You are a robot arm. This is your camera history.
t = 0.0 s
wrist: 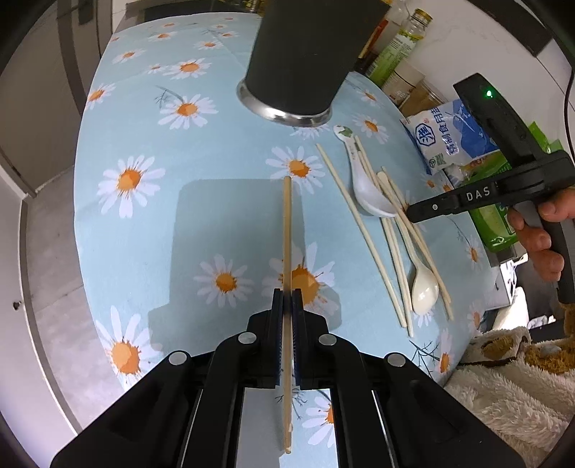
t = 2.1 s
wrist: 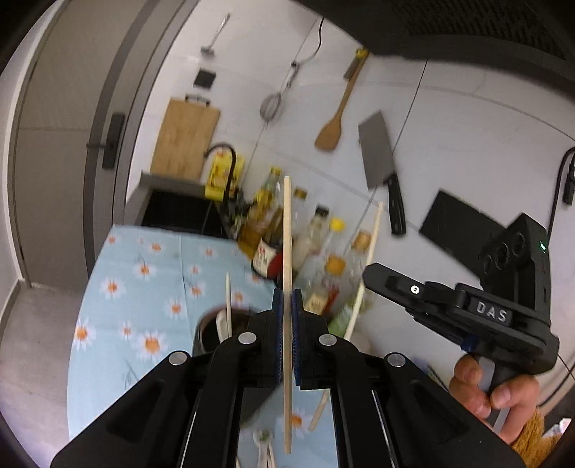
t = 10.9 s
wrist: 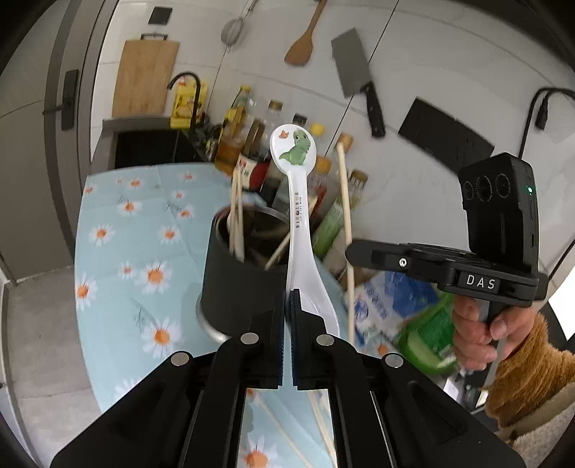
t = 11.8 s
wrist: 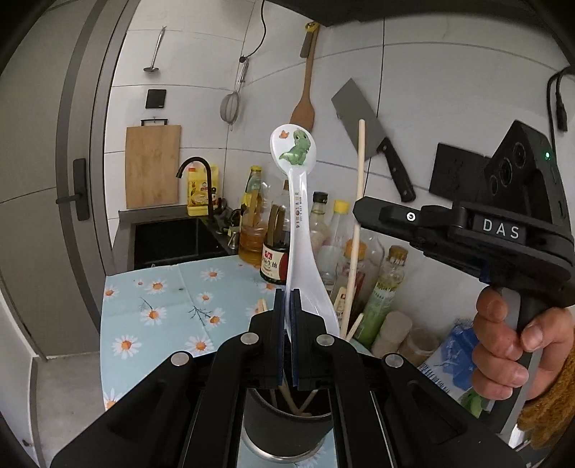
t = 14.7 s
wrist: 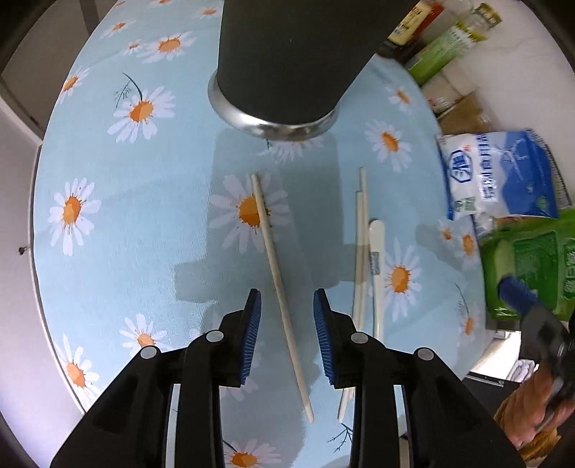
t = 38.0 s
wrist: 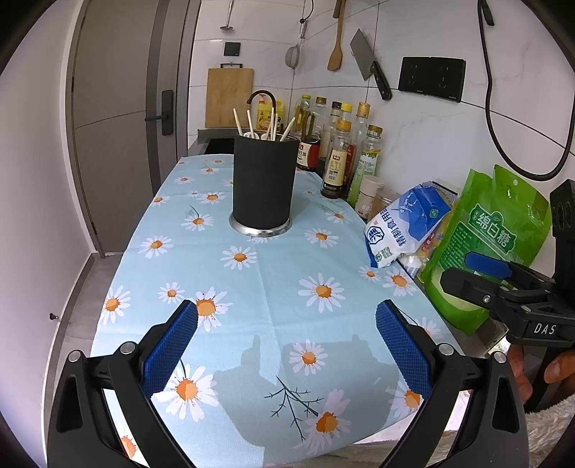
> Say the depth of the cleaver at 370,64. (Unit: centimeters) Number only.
42.2
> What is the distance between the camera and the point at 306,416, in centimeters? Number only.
15.8
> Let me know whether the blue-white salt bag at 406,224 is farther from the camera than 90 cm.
no
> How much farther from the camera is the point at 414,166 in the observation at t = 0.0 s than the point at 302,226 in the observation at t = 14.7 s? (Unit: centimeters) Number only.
10.8
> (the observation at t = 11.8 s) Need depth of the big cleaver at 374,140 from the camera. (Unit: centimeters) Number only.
37.7
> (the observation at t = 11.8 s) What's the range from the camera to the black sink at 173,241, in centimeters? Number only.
92.0
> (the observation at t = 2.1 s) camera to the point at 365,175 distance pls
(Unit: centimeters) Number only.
46.4
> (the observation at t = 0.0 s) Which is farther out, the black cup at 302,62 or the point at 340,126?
point at 340,126
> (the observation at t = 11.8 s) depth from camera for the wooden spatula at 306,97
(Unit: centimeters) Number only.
50.8
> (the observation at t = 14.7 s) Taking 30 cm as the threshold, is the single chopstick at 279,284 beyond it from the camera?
no
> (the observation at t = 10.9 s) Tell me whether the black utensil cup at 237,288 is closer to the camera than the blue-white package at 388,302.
yes
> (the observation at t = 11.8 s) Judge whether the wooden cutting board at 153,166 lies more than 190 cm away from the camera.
no
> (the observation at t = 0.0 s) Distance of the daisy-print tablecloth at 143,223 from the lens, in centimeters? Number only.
13.7
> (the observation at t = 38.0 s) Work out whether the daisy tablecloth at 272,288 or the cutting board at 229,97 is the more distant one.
cutting board
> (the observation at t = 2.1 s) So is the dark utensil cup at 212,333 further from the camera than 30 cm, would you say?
no
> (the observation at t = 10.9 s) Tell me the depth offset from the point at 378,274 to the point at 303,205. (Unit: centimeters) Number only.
-24.4
